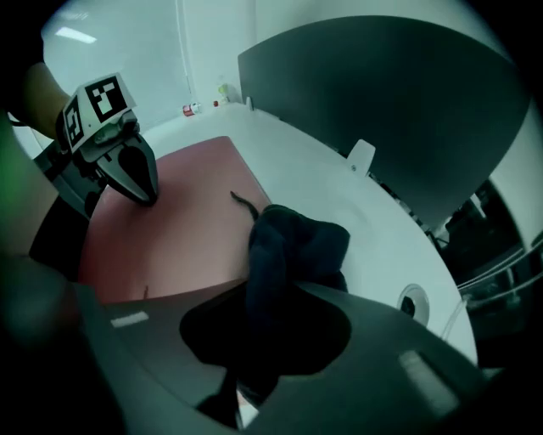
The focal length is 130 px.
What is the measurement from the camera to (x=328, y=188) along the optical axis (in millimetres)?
178

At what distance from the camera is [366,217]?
0.491 ft

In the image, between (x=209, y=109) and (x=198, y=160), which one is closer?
(x=198, y=160)

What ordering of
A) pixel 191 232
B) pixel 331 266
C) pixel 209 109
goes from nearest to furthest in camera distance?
pixel 331 266 → pixel 191 232 → pixel 209 109

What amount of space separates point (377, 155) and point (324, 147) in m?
0.11

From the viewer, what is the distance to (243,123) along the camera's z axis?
1.096ft

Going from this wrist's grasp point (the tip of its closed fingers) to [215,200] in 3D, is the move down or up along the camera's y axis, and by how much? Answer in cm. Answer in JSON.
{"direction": "up", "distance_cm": 7.2}

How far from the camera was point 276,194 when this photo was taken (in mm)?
175

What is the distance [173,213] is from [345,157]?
310 millimetres

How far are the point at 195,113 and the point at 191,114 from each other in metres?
0.02

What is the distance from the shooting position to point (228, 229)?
14.7 centimetres

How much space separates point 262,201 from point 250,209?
20 millimetres

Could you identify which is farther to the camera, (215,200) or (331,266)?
(215,200)

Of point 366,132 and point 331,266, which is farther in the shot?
point 366,132

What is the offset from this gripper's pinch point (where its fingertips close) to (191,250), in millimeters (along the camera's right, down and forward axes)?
(-88, -11, 26)

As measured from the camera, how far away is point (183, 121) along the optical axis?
0.45 metres

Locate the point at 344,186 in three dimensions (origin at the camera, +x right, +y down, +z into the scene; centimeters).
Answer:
(11.0, -4.3, 17.9)

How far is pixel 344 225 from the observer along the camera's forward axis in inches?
5.74

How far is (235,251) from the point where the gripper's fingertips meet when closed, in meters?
0.04

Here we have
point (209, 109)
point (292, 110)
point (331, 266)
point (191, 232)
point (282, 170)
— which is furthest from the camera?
point (209, 109)

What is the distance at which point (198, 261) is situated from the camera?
0.13 meters

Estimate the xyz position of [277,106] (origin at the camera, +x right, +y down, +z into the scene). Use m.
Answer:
(0.016, -0.315, 0.308)

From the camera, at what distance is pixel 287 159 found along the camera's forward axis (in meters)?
0.22

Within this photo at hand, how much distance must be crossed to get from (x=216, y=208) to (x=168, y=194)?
107 mm

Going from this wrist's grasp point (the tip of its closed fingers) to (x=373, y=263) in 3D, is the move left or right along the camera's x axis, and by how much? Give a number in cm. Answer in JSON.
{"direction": "right", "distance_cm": 12.2}

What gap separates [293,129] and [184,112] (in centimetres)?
63.8

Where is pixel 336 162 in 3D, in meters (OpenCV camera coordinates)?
(0.117, -0.095, 0.210)
